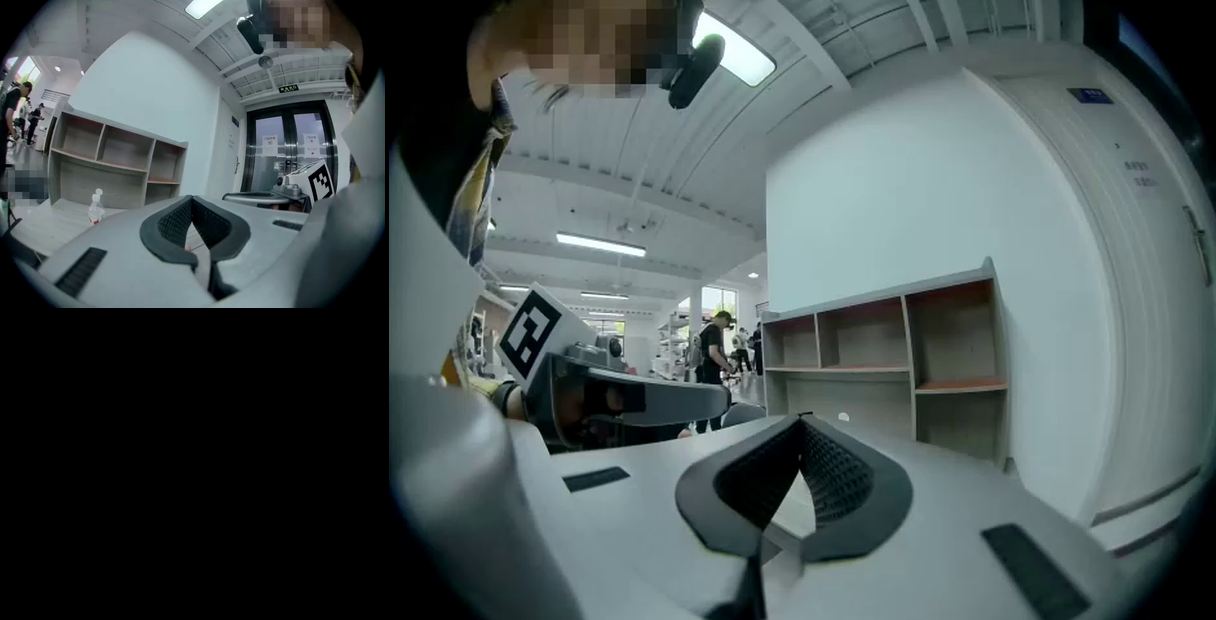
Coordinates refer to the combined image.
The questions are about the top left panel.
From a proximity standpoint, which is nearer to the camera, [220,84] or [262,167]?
[220,84]

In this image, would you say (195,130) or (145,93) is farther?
(195,130)

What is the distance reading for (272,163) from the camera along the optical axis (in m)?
1.601

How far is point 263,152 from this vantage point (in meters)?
1.787

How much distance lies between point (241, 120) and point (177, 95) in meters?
1.681

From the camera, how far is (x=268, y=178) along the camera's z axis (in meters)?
1.610

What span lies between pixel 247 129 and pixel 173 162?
6.707 feet

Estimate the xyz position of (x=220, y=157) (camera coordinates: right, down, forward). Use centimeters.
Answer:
(39.6, 7.0, 126.0)

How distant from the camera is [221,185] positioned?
1.311 meters

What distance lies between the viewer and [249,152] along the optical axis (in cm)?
195.5

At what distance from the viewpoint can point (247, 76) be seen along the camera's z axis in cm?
133.1

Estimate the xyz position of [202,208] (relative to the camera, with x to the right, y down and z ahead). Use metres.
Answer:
(0.010, 0.056, 0.080)

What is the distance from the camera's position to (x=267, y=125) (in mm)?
1785

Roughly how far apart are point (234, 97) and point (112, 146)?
2112 millimetres

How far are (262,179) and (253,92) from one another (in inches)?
78.32

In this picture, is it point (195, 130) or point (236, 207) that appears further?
point (195, 130)

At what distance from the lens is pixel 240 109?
1.824 metres
